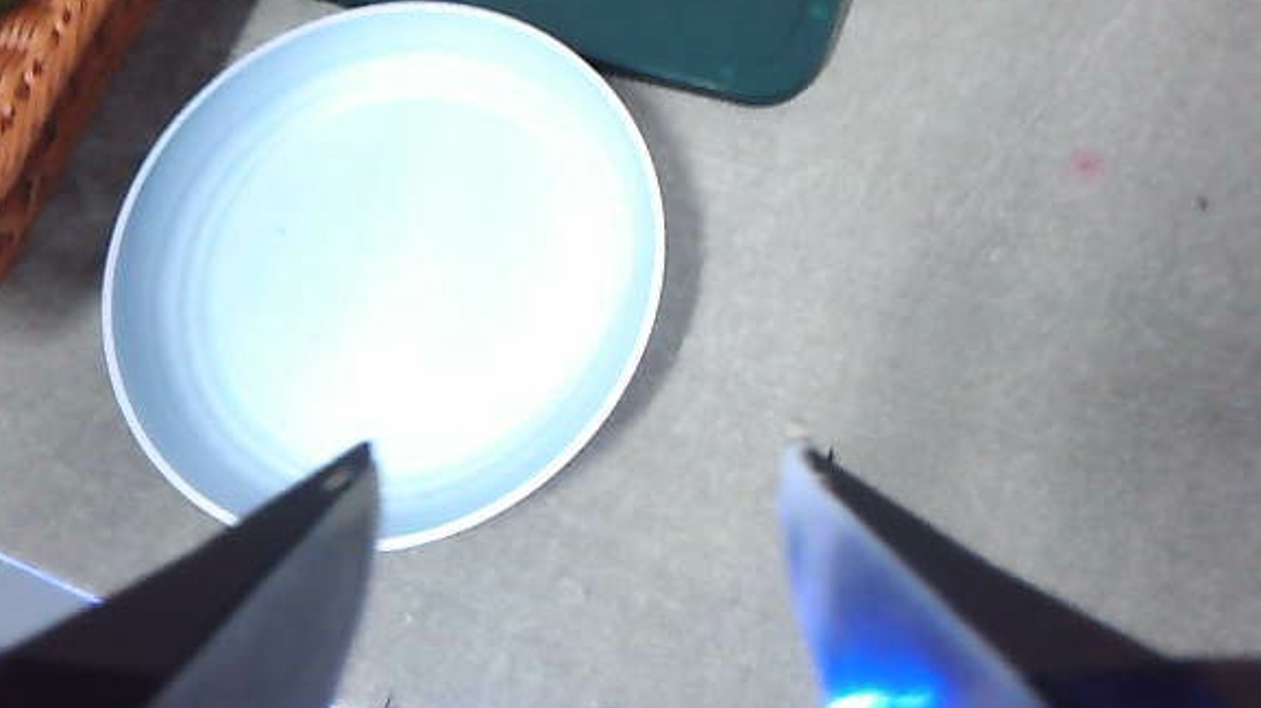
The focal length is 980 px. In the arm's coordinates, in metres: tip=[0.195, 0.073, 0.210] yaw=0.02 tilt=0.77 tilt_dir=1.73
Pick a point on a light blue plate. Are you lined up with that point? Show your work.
Light blue plate: at (386, 266)
Spot straight below the gripper: (662, 612)
Error right in the image ≈ -0.098 m
Error up in the image ≈ 0.119 m
Image right, in the arm's axes = (cos(yaw), sin(yaw)) = (cos(0.02), sin(0.02)) = (1.000, 0.020)
Image up, in the arm's axes = (-sin(yaw), cos(yaw)) = (-0.020, 1.000)
Move = error right × image right + error up × image up = -0.098 × (1.000, 0.020) + 0.119 × (-0.020, 1.000) = (-0.100, 0.117) m
New position = tip + move = (0.195, 0.073) + (-0.100, 0.117) = (0.095, 0.190) m
Distance to move = √((-0.100)² + 0.117²) = 0.154 m
Lined up (within 0.02 m)? 0.154 ≥ 0.02, so no
